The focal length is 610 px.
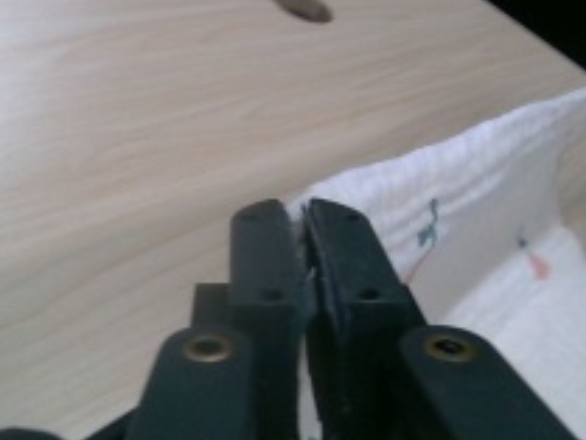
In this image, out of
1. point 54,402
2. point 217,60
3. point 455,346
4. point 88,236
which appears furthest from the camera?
point 217,60

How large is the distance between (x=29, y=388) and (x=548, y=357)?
0.217 metres

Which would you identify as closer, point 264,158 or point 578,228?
point 264,158

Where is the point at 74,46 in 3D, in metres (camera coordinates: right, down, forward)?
(-0.113, -0.090, 0.304)

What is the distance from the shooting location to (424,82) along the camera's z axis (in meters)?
0.429

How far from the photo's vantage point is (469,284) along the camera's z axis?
287mm

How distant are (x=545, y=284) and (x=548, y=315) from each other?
0.020 m

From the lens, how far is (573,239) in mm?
352

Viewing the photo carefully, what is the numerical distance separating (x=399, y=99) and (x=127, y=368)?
0.876 feet

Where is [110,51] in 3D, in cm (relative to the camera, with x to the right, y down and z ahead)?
(-9.6, -8.9, 31.2)

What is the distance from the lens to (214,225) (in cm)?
25.6

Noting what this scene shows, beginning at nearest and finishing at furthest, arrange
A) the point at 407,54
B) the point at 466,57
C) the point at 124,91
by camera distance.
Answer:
the point at 124,91, the point at 407,54, the point at 466,57

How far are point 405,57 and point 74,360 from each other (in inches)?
13.31

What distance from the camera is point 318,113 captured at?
0.348 meters

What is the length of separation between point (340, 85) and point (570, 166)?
0.552 ft

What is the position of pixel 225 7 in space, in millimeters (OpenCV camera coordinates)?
(-45, -140, 395)

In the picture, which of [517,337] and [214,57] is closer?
[517,337]

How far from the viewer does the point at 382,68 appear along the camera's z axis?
420 mm

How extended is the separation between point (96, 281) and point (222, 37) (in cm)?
20.4

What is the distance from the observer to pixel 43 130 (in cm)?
25.5

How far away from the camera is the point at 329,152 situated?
0.326 metres

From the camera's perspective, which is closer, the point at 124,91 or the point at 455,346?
the point at 455,346

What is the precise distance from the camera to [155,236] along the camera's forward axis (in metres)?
0.240
